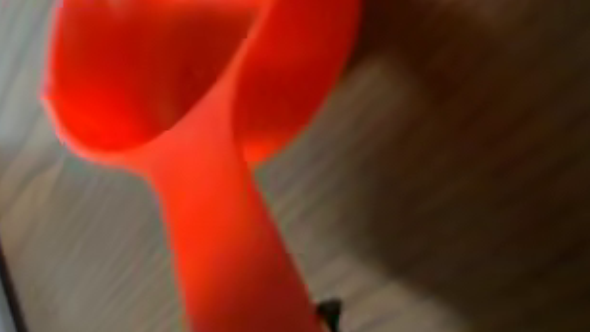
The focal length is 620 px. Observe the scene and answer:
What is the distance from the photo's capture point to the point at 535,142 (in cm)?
10.1

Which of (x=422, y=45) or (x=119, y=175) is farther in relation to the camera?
(x=119, y=175)

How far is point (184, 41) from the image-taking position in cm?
13.4

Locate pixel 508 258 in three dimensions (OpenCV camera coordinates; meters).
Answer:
(0.035, 0.015, 0.105)

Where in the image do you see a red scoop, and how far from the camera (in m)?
(207, 18), 0.131 m

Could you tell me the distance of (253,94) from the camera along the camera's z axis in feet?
0.308

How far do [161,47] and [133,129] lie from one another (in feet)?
0.063

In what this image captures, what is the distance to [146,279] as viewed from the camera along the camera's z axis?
18.9 centimetres

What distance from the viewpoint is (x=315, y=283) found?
137mm

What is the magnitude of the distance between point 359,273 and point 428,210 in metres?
0.021

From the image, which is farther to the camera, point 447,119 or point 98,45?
point 98,45

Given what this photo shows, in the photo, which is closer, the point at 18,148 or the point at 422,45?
the point at 422,45

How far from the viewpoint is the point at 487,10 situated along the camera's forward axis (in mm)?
106

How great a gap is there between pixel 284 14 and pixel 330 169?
0.148 feet

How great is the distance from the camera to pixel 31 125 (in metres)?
0.243

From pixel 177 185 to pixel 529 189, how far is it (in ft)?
0.182

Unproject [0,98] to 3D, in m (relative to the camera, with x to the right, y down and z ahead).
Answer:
(-0.129, -0.029, 0.265)

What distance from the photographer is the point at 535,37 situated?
10.0 cm
